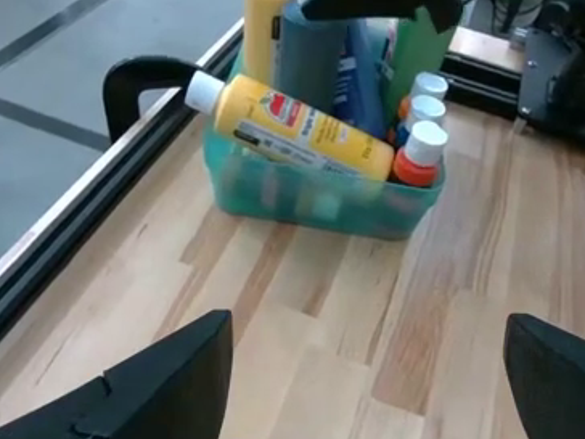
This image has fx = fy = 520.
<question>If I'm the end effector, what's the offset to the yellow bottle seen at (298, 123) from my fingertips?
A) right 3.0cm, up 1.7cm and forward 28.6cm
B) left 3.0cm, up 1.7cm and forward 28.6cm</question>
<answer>B</answer>
